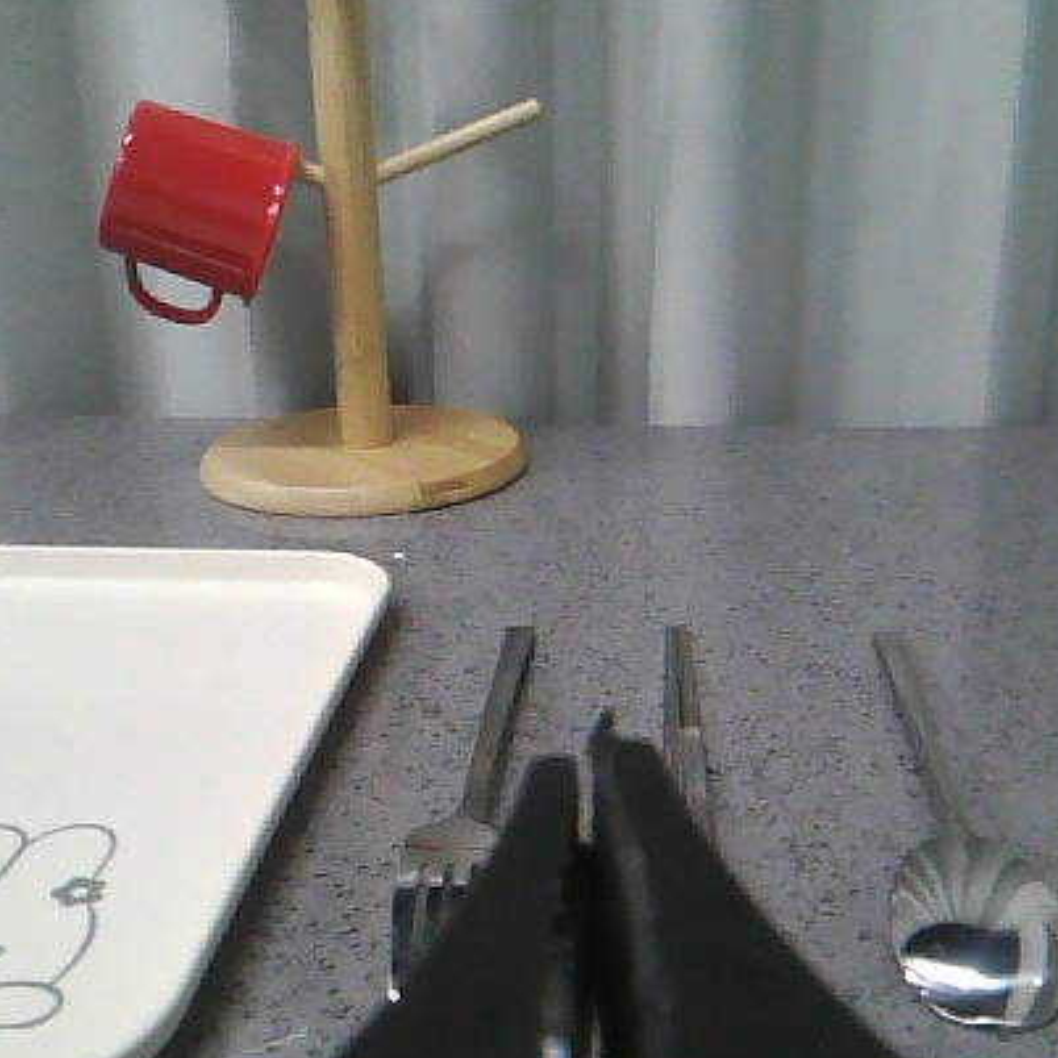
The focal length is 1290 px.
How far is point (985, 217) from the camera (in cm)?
63.8
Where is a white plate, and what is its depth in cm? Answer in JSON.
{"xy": [19, 759], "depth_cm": 35.6}
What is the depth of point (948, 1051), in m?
0.252
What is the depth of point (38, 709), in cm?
38.3
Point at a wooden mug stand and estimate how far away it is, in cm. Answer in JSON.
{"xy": [359, 456], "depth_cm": 59.0}
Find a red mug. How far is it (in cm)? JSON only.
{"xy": [196, 193], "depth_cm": 52.3}
